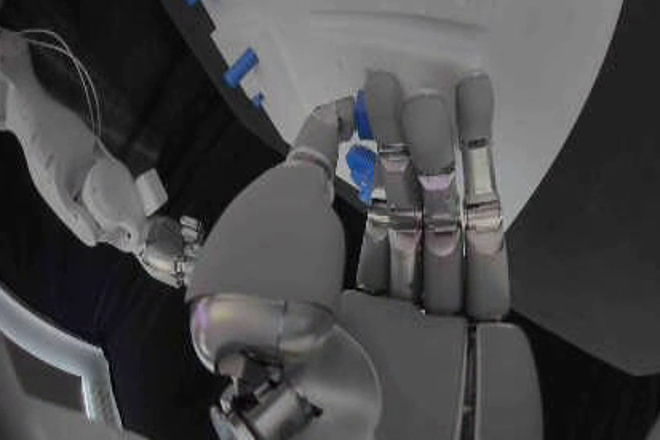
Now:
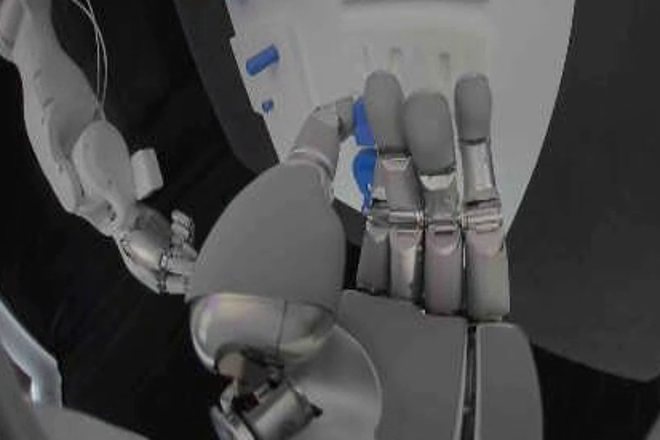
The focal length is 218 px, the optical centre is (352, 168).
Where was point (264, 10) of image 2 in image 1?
[236, 10]
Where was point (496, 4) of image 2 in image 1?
[500, 29]
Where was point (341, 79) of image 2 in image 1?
[323, 85]
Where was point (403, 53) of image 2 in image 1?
[384, 72]
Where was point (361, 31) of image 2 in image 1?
[336, 43]
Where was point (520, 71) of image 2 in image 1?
[525, 109]
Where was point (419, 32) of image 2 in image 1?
[401, 53]
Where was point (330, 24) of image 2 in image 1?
[302, 32]
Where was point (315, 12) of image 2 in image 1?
[285, 17]
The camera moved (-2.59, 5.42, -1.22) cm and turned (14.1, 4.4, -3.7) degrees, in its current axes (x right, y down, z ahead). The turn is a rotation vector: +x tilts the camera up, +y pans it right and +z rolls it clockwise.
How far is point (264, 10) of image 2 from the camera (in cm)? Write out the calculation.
Match in image 1: (236, 10)
Lens distortion: too large to triangulate
Depth by eye: about 21.1 cm
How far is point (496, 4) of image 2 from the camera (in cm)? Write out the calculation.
Match in image 1: (500, 29)
Lens distortion: too large to triangulate
Depth by eye: about 9.8 cm
